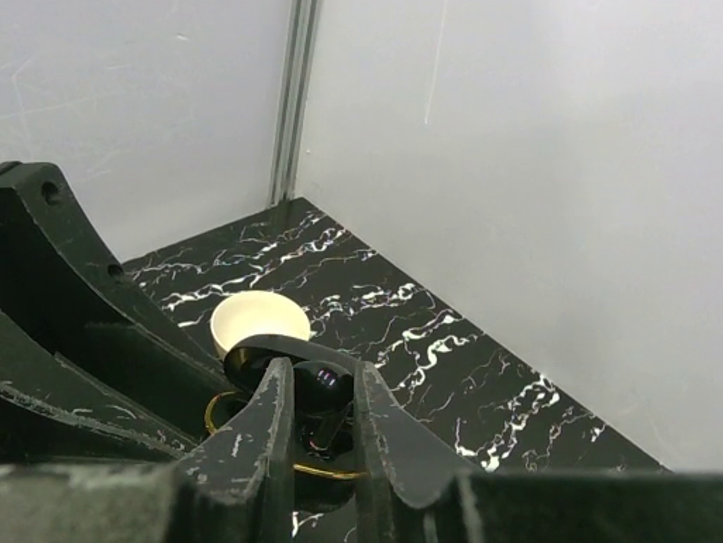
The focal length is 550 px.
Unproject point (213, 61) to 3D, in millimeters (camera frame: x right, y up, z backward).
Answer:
(-197, 279, -737)

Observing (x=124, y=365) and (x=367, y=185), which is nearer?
(x=124, y=365)

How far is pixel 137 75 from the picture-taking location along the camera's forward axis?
2.190 ft

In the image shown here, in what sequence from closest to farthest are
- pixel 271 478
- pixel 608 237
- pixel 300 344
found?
pixel 271 478
pixel 300 344
pixel 608 237

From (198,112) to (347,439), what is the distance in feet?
2.290

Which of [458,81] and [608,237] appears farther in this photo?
[458,81]

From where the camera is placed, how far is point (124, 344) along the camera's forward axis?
17.4cm

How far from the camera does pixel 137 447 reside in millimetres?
150

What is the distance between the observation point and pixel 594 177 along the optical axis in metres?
0.620

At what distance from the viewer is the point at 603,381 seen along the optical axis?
0.702 metres

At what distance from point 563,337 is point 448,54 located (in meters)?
0.381

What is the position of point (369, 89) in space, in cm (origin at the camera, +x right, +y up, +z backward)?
(1.1, 25.3, -78.6)

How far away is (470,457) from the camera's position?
63.0cm

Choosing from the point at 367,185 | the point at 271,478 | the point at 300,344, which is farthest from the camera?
the point at 367,185

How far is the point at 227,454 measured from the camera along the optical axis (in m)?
0.082

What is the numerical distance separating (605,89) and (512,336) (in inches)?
13.30

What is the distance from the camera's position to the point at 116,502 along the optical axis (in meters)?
0.032

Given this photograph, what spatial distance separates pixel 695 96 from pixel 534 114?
0.518ft

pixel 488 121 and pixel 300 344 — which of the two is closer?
pixel 300 344

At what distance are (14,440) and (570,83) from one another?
60.4cm

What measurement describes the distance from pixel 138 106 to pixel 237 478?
28.11 inches

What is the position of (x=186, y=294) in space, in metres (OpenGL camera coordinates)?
(-0.236, -0.031, -0.733)

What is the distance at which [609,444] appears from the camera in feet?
2.264
